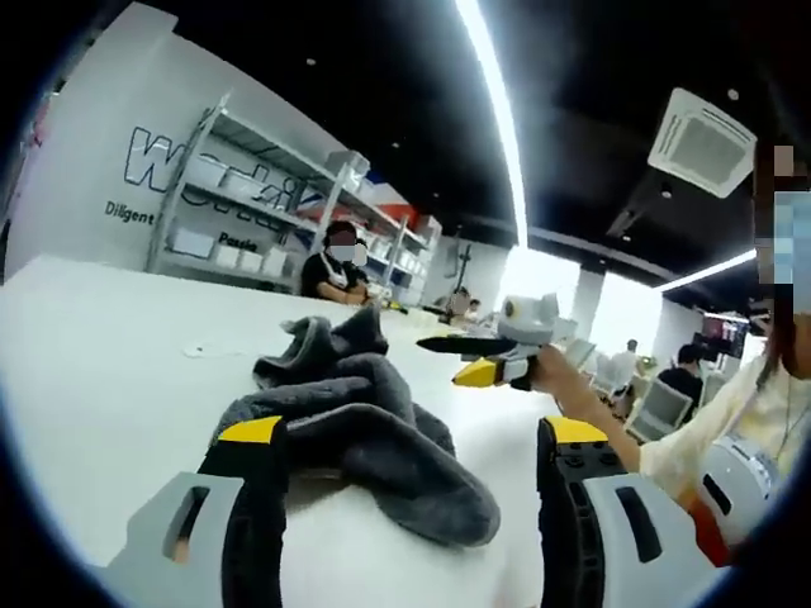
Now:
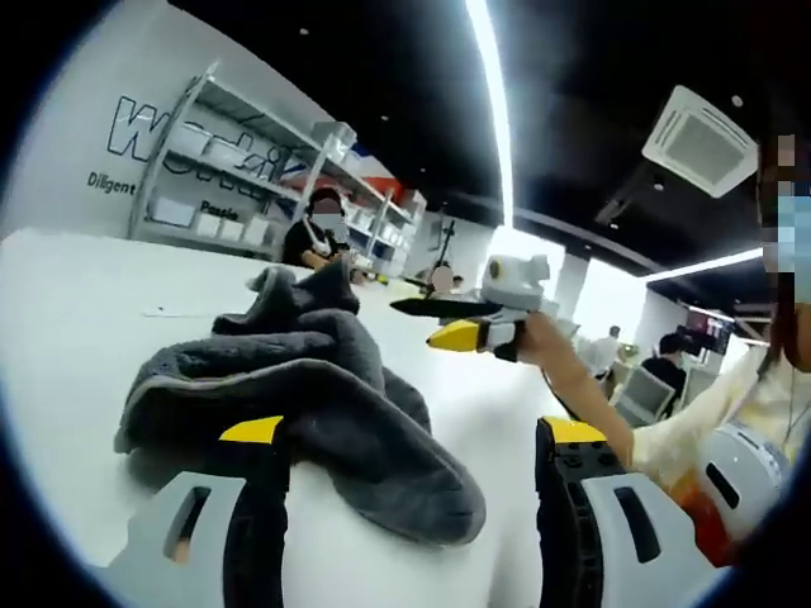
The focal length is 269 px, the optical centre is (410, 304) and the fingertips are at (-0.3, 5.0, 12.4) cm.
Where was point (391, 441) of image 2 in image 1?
[423, 465]
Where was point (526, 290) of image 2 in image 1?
[538, 327]
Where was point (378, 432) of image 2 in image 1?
[413, 458]
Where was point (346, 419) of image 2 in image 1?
[387, 450]
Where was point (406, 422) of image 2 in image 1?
[435, 450]
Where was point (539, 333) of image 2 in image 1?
[550, 365]
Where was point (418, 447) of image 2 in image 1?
[446, 469]
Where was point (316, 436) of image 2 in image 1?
[363, 464]
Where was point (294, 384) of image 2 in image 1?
[346, 425]
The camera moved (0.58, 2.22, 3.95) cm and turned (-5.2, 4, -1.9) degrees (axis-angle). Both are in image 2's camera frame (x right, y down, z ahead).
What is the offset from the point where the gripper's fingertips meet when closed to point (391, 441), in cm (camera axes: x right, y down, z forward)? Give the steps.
In image 1: (423, 465)
Lens distortion: too large to triangulate
Estimated depth ≈ 14.7 cm
Right of the camera ≈ -1.1 cm
Down from the camera ≈ 8.3 cm
Offset = (right, down, depth) - fingertips = (-1.1, 8.3, 14.7) - (-0.3, 5.0, 12.4) = (-0.8, 3.3, 2.3) cm
Is that point where the fingertips would close? no
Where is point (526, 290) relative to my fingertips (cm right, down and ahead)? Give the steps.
In image 1: (538, 327)
Lens distortion: too large to triangulate
Estimated depth ≈ 29.8 cm
Right of the camera ≈ 13.7 cm
Down from the camera ≈ -1.6 cm
Offset = (right, down, depth) - fingertips = (13.7, -1.6, 29.8) - (-0.3, 5.0, 12.4) = (14.0, -6.6, 17.4) cm
Is that point where the fingertips would close? no
